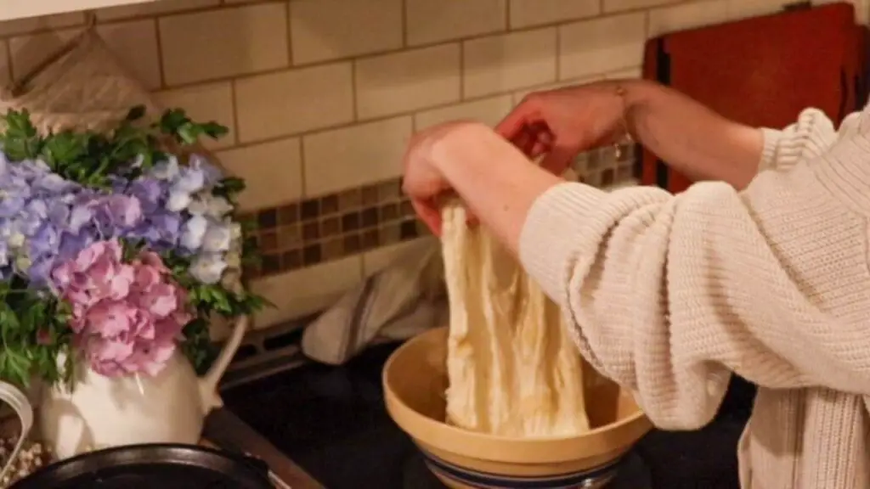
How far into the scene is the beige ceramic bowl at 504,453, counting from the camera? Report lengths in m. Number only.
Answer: 1.78
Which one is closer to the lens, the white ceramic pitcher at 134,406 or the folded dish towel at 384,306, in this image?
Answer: white ceramic pitcher
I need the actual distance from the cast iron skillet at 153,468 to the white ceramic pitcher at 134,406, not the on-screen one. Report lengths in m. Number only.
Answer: 0.09
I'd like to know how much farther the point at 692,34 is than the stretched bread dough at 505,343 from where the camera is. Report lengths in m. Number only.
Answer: 0.51
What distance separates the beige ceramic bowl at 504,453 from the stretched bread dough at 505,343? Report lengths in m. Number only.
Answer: 0.18
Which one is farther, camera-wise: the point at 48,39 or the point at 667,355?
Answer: point at 48,39
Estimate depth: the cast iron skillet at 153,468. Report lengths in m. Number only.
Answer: 1.74
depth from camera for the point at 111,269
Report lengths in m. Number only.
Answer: 1.72
